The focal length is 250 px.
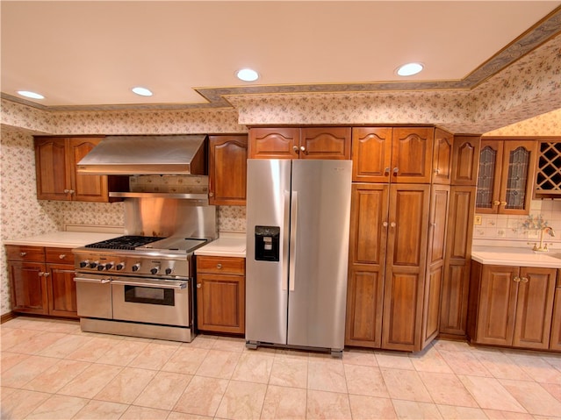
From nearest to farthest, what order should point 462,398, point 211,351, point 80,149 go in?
point 462,398 → point 211,351 → point 80,149

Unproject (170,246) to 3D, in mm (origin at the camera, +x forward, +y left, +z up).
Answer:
(2655, 1158, -390)

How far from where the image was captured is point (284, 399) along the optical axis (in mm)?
1866

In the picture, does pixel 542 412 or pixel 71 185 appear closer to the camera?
pixel 542 412

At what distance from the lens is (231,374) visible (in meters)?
2.10

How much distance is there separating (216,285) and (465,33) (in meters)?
2.62

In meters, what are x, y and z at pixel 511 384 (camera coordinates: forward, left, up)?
(2.05, -1.89, -1.43)

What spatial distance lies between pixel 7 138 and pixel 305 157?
10.9ft

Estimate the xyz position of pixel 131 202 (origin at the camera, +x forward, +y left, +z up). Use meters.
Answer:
(3.17, 1.88, 0.10)

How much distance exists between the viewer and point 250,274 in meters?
2.36

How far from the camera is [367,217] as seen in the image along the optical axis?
2.28 meters

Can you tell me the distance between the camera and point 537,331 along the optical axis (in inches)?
92.9

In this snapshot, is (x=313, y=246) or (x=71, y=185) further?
(x=71, y=185)

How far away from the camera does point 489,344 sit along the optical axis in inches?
97.0

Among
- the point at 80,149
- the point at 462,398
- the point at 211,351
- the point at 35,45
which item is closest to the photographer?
the point at 35,45

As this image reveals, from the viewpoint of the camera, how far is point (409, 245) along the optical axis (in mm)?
2279

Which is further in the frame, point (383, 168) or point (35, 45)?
point (383, 168)

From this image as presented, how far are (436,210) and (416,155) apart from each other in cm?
56

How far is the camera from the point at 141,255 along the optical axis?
2.48 meters

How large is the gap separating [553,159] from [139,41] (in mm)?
3807

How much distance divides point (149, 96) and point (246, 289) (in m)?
2.02

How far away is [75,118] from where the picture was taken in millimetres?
2917

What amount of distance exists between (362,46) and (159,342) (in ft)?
9.97
